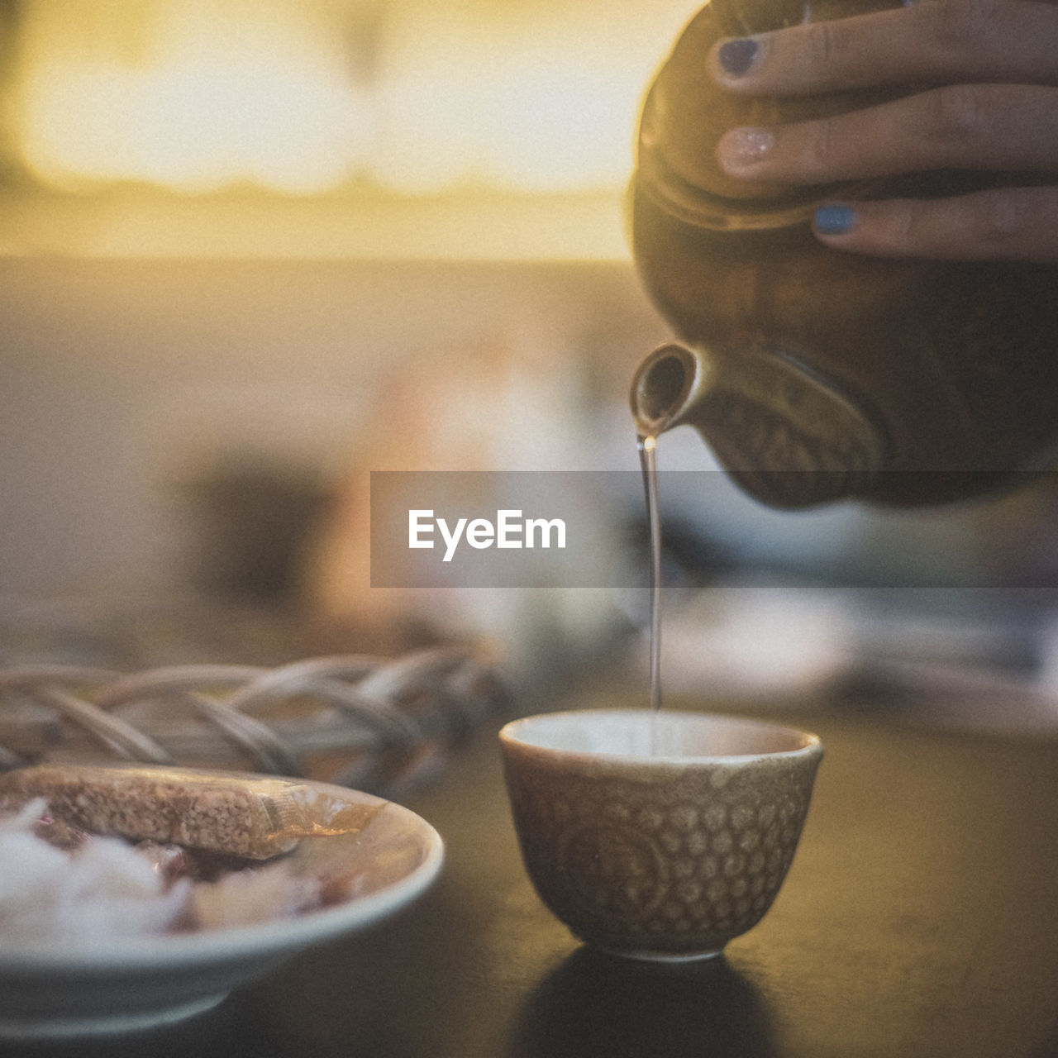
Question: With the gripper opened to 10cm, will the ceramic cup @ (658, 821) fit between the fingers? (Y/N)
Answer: Y.

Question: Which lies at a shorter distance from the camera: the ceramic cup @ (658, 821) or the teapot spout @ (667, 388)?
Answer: The ceramic cup, by the look of it.

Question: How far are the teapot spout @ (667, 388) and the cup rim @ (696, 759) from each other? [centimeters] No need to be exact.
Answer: About 11cm.

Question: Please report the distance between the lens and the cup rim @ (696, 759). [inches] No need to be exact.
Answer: 13in.

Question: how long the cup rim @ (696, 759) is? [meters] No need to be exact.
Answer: 0.07m.

